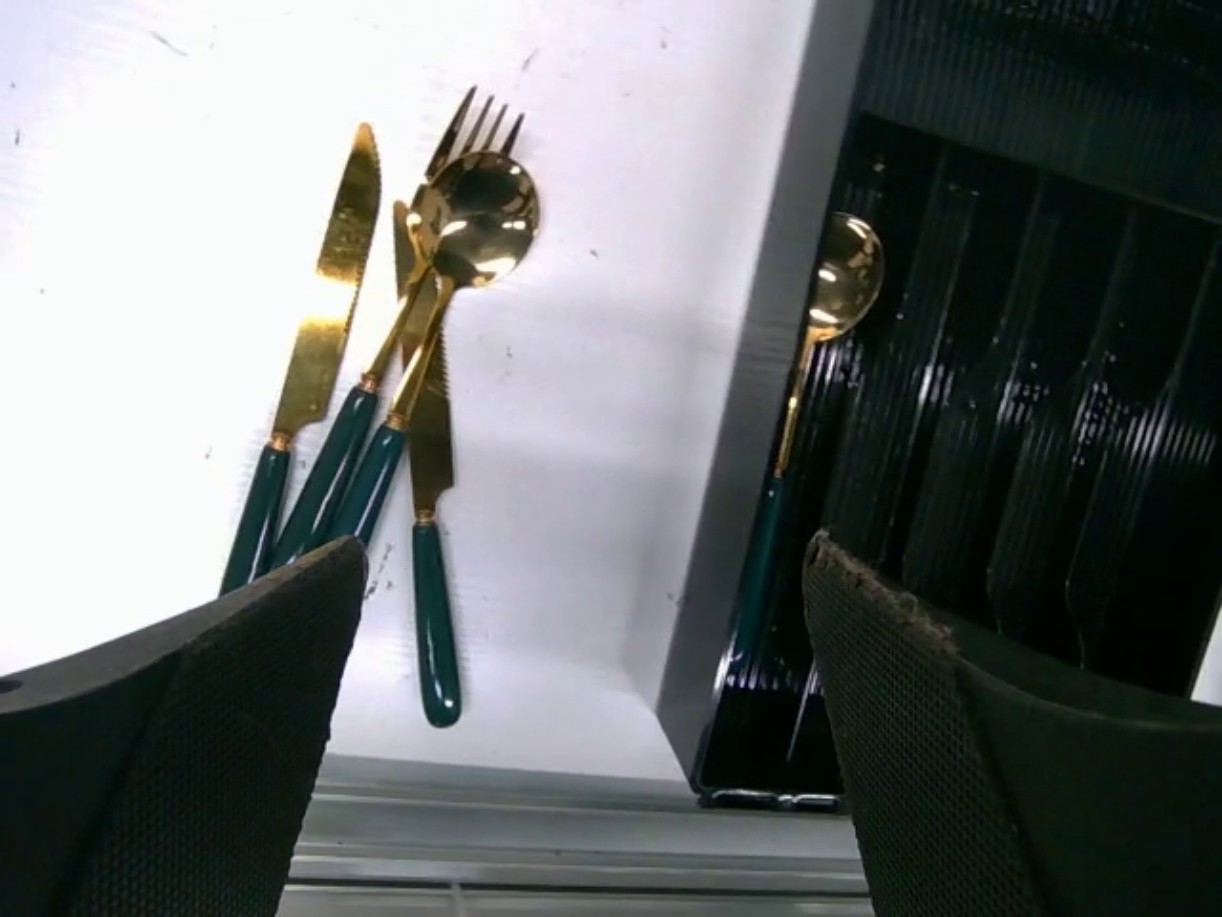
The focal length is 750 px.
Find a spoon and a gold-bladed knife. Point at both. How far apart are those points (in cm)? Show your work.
Spoon: pixel (850, 272), depth: about 27.1 cm
Gold-bladed knife: pixel (329, 306), depth: about 26.3 cm
Offset in the image plane: about 18.7 cm
Depth offset = 27.1 - 26.3 = 0.8 cm
Total distance = sqrt(offset in the image plane^2 + depth offset^2) = sqrt(18.7^2 + 0.8^2) = 18.7 cm
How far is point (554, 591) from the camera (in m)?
0.302
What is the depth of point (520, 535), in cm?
29.4
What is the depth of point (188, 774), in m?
0.087
